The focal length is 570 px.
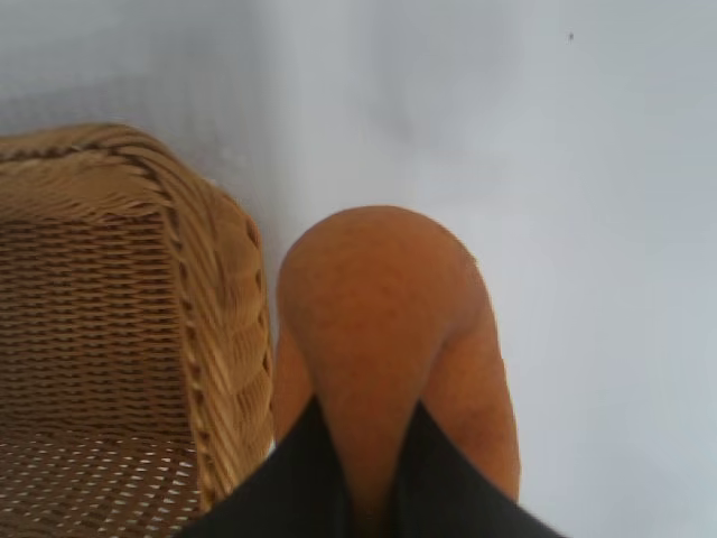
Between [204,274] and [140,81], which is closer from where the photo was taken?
[204,274]

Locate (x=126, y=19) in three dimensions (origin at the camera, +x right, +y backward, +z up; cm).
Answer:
(-12.0, -28.1, 11.7)

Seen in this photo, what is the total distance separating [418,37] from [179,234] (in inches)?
5.17

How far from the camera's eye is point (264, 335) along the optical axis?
260 millimetres

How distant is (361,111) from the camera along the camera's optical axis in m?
0.254

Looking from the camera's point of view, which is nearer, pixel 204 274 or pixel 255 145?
pixel 204 274

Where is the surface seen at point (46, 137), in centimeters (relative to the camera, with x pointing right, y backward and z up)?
(-11.7, -20.5, 4.3)

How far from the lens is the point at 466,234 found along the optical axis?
24.8 cm

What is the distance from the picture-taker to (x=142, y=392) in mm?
312

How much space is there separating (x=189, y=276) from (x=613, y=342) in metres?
0.173

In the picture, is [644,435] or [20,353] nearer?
[644,435]

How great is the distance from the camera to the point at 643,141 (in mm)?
224

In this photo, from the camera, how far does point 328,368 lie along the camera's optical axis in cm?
9.5

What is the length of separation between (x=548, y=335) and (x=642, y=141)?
8.8cm

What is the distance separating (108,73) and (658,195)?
26.3cm

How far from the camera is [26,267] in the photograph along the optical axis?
326mm

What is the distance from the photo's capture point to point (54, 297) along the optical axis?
12.70 inches

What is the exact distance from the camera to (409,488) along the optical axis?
0.074 m

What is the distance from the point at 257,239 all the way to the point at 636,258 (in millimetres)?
165

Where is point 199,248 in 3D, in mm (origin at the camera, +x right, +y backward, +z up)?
(-58, -194, 3)

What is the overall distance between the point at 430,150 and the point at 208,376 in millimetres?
130
